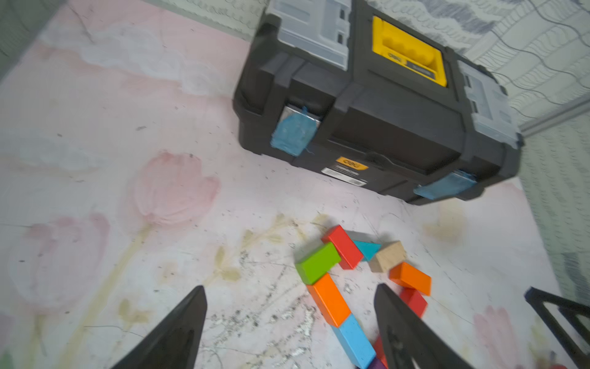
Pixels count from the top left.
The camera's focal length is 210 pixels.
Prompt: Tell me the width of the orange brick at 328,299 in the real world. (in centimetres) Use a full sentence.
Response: Side to side, the width of the orange brick at 328,299 is about 3.6cm.

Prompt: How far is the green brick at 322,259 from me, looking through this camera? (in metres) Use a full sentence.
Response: The green brick at 322,259 appears at a camera distance of 0.303m.

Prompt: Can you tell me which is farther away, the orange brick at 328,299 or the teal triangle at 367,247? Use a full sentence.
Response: Between the orange brick at 328,299 and the teal triangle at 367,247, the one lying at greater depth is the teal triangle.

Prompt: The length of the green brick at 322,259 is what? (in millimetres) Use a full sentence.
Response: The object referred to as the green brick at 322,259 is roughly 65mm long.

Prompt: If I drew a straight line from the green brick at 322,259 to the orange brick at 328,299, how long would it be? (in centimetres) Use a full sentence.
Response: Measured point to point, the green brick at 322,259 and the orange brick at 328,299 are 4.9cm apart.

